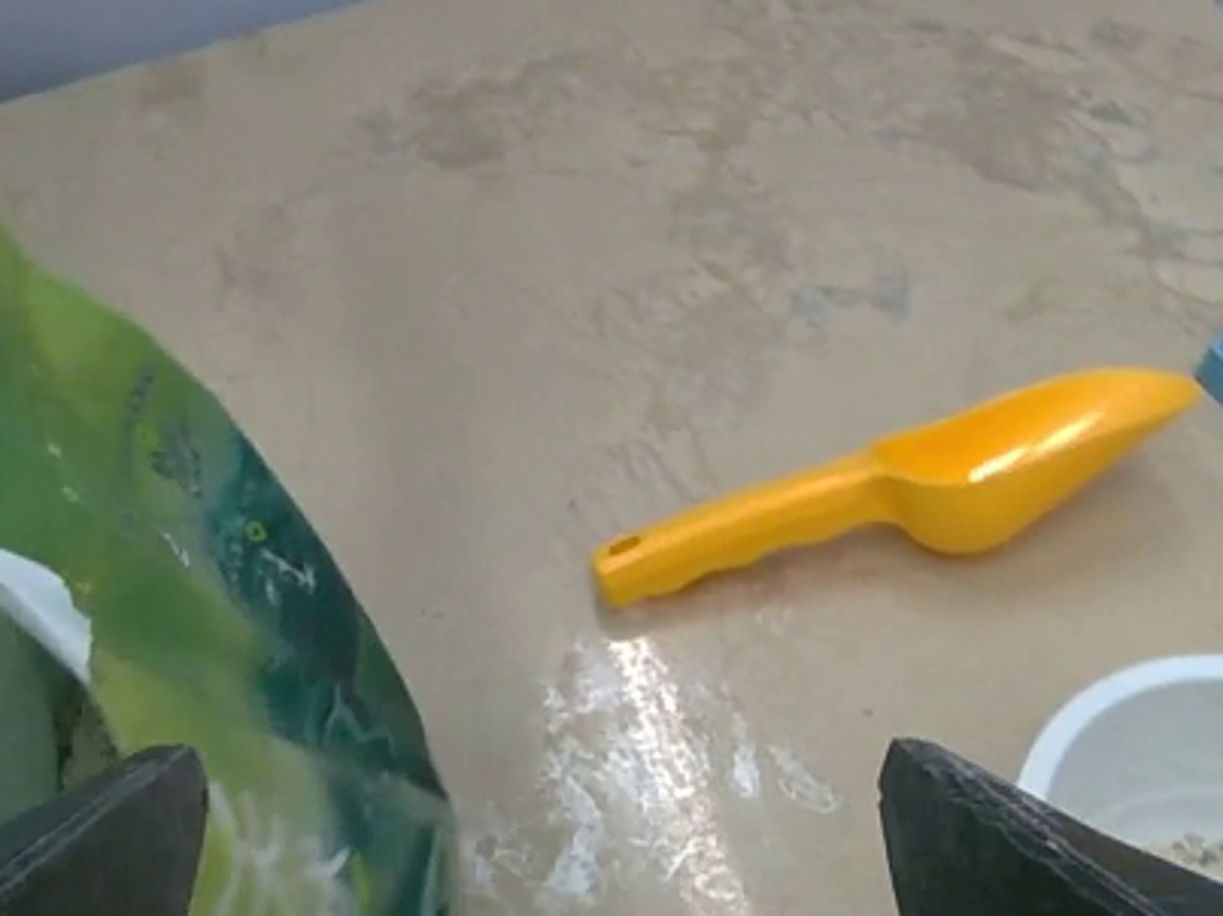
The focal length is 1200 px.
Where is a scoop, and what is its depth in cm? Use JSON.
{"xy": [963, 483], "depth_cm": 41.9}
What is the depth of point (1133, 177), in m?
0.56
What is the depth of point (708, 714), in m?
0.44
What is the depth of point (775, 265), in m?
0.56
